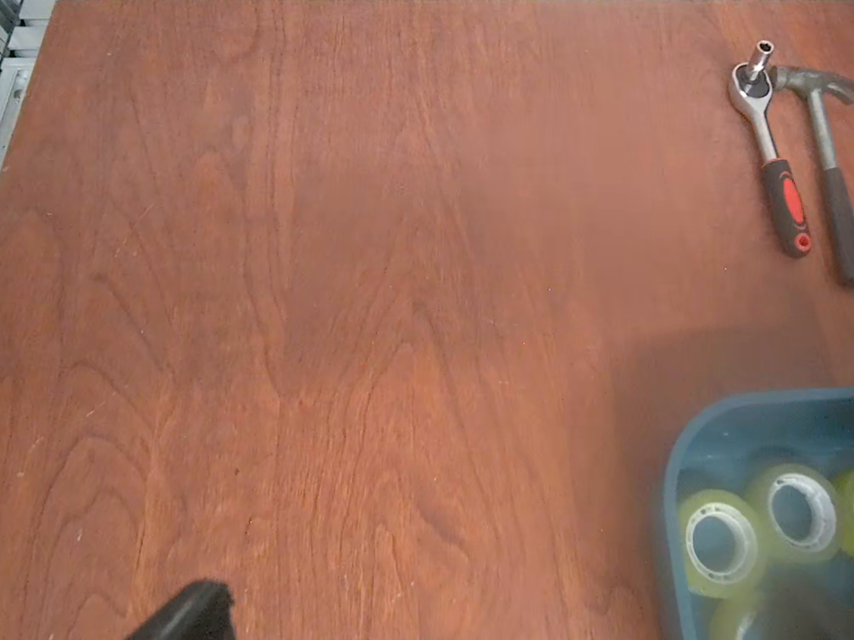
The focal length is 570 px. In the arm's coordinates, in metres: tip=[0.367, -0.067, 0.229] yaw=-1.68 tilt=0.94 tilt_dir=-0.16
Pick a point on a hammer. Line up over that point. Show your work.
Hammer: at (806, 81)
Spot straight below the gripper: (482, 583)
Gap right in the image ≈ 0.240 m
Gap up in the image ≈ 0.312 m
Image right, in the arm's axes = (cos(yaw), sin(yaw)) = (cos(-1.68), sin(-1.68)) = (-0.109, -0.994)
Image up, in the arm's axes = (-sin(yaw), cos(yaw)) = (0.994, -0.109)
Move = gap right · image right + gap up · image up = 0.240 · (-0.109, -0.994) + 0.312 · (0.994, -0.109) = (0.284, -0.273) m
Target = tip + move = (0.367, -0.067) + (0.284, -0.273) = (0.651, -0.340) m
Distance to move = √(0.284² + (-0.273)²) = 0.394 m
Lined up to begin with (within 0.02 m)? 0.394 ≥ 0.02, so no
